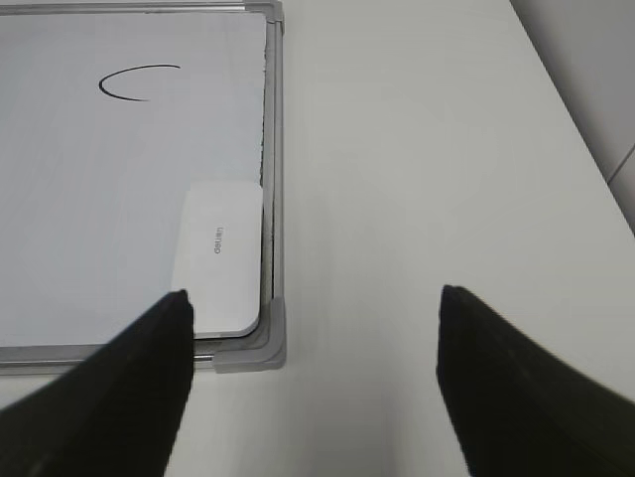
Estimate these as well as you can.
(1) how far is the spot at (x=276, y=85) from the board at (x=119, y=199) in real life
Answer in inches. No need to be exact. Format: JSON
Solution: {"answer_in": 8}
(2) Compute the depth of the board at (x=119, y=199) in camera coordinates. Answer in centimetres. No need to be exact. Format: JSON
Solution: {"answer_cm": 42}
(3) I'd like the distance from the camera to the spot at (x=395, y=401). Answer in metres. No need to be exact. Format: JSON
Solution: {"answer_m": 0.32}
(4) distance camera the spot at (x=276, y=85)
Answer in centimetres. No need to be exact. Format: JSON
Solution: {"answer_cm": 51}
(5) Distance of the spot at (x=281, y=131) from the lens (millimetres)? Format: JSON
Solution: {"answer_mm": 471}
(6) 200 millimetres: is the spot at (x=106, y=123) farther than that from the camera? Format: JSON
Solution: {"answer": true}
